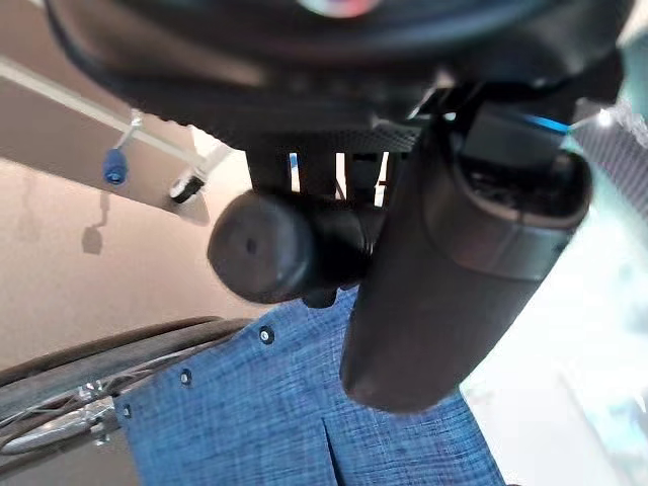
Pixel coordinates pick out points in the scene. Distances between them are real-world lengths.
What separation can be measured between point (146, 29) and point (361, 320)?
71 millimetres

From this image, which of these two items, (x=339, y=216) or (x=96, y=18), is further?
(x=339, y=216)

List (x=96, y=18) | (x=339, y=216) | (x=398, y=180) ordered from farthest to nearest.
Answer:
(x=339, y=216) → (x=398, y=180) → (x=96, y=18)

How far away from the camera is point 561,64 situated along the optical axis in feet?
0.166

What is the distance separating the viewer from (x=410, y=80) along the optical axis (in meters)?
0.054

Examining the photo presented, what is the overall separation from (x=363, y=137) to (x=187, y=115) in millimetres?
40

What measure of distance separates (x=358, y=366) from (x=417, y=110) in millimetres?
63

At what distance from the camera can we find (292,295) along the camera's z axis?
0.292 feet

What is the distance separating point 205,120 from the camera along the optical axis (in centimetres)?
6.4

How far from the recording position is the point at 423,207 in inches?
2.38

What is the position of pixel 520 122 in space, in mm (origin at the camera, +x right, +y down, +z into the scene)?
(32, -23, 53)

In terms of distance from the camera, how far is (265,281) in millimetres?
87

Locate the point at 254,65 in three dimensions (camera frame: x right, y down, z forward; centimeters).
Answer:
(-1.4, -3.2, 5.2)

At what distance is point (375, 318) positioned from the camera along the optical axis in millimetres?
75

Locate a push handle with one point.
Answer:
[274,246]

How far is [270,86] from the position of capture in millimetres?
55

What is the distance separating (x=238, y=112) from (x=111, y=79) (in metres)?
0.021

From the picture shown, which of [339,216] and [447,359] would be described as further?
[339,216]
